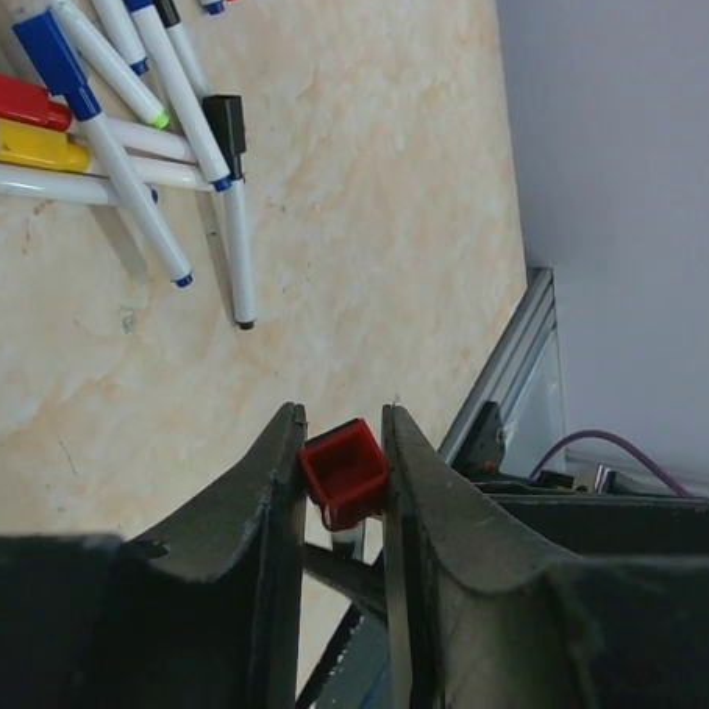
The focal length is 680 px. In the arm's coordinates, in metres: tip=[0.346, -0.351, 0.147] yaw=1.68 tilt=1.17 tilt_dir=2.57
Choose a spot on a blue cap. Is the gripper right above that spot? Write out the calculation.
Blue cap: at (41, 36)
Going straight down, the gripper lands at: (11, 377)
Offset right in the image: about -0.001 m
Offset up in the image: about 0.106 m
Image right, in the arm's axes = (cos(yaw), sin(yaw)) = (cos(1.68), sin(1.68)) = (-0.109, 0.994)
Image up, in the arm's axes = (-sin(yaw), cos(yaw)) = (-0.994, -0.109)
Move = offset right * image right + offset up * image up = -0.001 * (-0.109, 0.994) + 0.106 * (-0.994, -0.109) = (-0.105, -0.013) m
New position = tip + move = (0.346, -0.351) + (-0.105, -0.013) = (0.241, -0.364) m
Distance to move = sqrt((-0.105)^2 + (-0.013)^2) = 0.106 m
Lined up (within 0.02 m)? 0.106 >= 0.02, so no
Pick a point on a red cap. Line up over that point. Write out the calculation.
Red cap: at (13, 99)
Going straight down, the gripper lands at: (11, 377)
Offset right in the image: about -0.008 m
Offset up in the image: about 0.086 m
Image right, in the arm's axes = (cos(yaw), sin(yaw)) = (cos(1.68), sin(1.68)) = (-0.109, 0.994)
Image up, in the arm's axes = (-sin(yaw), cos(yaw)) = (-0.994, -0.109)
Move = offset right * image right + offset up * image up = -0.008 * (-0.109, 0.994) + 0.086 * (-0.994, -0.109) = (-0.085, -0.017) m
New position = tip + move = (0.346, -0.351) + (-0.085, -0.017) = (0.261, -0.368) m
Distance to move = sqrt((-0.085)^2 + (-0.017)^2) = 0.087 m
Lined up before the move (within 0.02 m)? 0.087 >= 0.02, so no
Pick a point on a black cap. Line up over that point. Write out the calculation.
Black cap: at (224, 111)
Going straight down, the gripper lands at: (11, 377)
Offset right in the image: about 0.077 m
Offset up in the image: about 0.100 m
Image right, in the arm's axes = (cos(yaw), sin(yaw)) = (cos(1.68), sin(1.68)) = (-0.109, 0.994)
Image up, in the arm's axes = (-sin(yaw), cos(yaw)) = (-0.994, -0.109)
Move = offset right * image right + offset up * image up = 0.077 * (-0.109, 0.994) + 0.100 * (-0.994, -0.109) = (-0.108, 0.066) m
New position = tip + move = (0.346, -0.351) + (-0.108, 0.066) = (0.238, -0.285) m
Distance to move = sqrt((-0.108)^2 + 0.066^2) = 0.127 m
Lined up before the move (within 0.02 m)? 0.127 >= 0.02, so no
